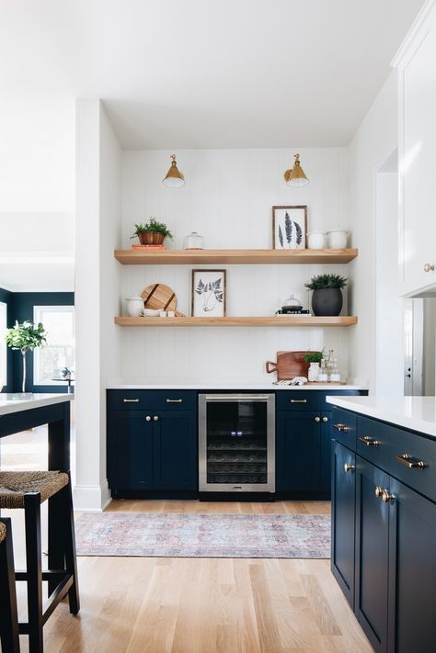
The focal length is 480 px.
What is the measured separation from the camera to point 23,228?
235 inches

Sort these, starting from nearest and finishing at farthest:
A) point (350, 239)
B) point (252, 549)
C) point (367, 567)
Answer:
point (367, 567) → point (252, 549) → point (350, 239)

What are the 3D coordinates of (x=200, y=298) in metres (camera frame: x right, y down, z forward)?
(-0.15, -0.24, 4.11)

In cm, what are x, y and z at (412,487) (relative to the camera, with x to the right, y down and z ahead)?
(52, 43, 128)

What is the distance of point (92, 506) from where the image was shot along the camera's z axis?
332cm

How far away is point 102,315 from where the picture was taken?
3.46 m

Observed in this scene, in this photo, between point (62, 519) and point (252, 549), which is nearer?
point (62, 519)

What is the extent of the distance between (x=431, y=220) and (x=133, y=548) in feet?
7.31

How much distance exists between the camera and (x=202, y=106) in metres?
3.51

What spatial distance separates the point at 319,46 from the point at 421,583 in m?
2.82

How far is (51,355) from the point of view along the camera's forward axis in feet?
32.2

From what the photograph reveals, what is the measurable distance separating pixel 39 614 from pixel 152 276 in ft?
9.72

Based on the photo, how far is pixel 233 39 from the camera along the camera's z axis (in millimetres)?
2771

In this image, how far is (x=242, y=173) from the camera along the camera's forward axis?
13.8 feet

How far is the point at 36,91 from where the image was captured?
10.9 feet

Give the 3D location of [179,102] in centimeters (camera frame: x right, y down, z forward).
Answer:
(-27, -160, 345)

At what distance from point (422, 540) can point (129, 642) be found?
3.90 ft

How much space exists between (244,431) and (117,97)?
8.34 ft

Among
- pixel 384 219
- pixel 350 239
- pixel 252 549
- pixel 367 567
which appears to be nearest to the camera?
pixel 367 567

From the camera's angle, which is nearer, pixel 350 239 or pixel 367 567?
pixel 367 567

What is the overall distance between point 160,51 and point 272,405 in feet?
7.92

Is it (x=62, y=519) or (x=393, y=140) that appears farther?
(x=393, y=140)

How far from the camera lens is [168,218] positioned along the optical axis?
13.8 feet
